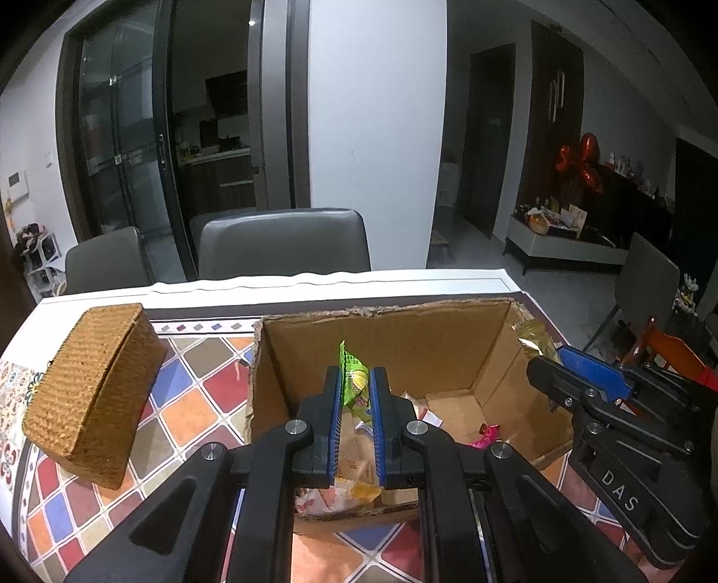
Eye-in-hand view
Query: How do the spot at pixel (548, 137) and the spot at pixel (334, 398) compare, which is closer to the camera?
A) the spot at pixel (548, 137)
B) the spot at pixel (334, 398)
Result: B
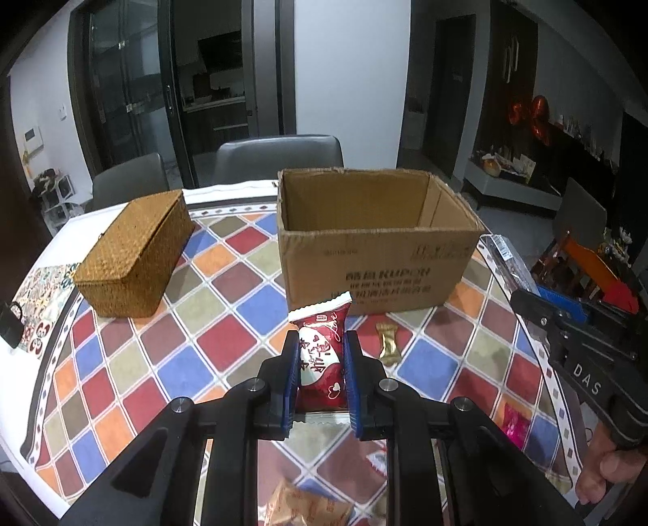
Query: How do the spot at pixel (291, 346) and the spot at pixel (427, 91) compare, which is closer to the camera?
A) the spot at pixel (291, 346)
B) the spot at pixel (427, 91)
Result: A
